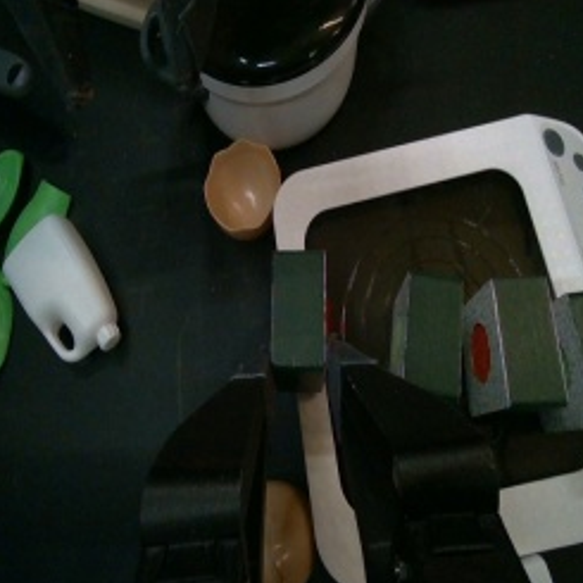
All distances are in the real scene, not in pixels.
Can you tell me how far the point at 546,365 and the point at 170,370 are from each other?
6.94 inches

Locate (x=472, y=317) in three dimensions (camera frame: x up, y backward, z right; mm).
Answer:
(-8, -154, 75)

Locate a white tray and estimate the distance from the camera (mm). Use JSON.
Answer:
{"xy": [439, 174], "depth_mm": 192}

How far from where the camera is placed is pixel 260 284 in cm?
21.5

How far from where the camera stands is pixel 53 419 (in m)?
0.207

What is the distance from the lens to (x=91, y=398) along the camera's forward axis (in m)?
0.208

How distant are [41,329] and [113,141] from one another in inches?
4.03

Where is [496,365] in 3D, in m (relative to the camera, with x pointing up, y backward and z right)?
(-0.020, -0.135, 0.074)

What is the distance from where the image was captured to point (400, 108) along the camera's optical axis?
0.235 metres

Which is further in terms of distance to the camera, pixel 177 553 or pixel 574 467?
pixel 574 467

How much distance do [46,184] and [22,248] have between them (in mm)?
45

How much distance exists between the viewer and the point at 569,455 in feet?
0.515

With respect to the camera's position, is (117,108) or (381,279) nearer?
(381,279)

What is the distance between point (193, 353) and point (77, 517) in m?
0.088

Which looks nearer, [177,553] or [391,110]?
[177,553]

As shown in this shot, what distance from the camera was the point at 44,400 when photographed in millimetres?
210

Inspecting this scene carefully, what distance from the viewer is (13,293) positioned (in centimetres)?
22.5

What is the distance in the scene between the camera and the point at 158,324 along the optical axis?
0.215 metres
